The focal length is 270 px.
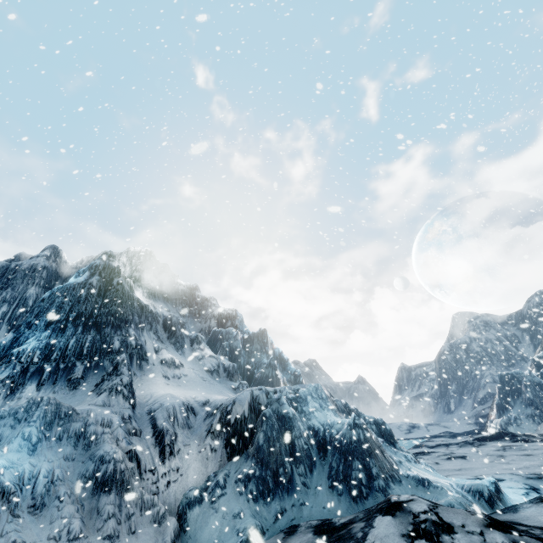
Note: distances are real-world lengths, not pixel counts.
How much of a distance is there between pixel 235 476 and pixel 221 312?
90.8 feet

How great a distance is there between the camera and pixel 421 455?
21094 mm

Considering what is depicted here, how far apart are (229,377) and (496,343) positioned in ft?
272

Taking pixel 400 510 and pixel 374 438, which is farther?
pixel 374 438

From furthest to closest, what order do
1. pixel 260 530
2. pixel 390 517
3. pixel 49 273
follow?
pixel 49 273, pixel 260 530, pixel 390 517

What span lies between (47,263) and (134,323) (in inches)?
722

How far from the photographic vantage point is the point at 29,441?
27.9ft

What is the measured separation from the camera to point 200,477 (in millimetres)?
11016

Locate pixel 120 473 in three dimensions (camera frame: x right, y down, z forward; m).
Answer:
(-4.88, 6.53, 8.80)

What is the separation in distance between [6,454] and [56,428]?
1.41 metres

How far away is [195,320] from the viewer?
1492 inches

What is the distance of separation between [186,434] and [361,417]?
9.85 m

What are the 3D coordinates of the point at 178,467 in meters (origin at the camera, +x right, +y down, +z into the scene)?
(-3.78, 7.99, 11.04)

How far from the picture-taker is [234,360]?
30.0 metres

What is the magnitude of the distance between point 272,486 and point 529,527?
754cm

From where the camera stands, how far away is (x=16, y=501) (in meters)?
6.97

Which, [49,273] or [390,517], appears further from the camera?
[49,273]

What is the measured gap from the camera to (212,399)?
57.1ft

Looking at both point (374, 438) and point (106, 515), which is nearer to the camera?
point (106, 515)

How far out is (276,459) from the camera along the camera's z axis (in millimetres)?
11203

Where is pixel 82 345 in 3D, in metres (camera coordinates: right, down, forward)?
(-13.10, 5.15, 18.84)

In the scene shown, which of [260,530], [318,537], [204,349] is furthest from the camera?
[204,349]

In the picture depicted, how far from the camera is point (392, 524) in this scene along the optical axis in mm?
6633
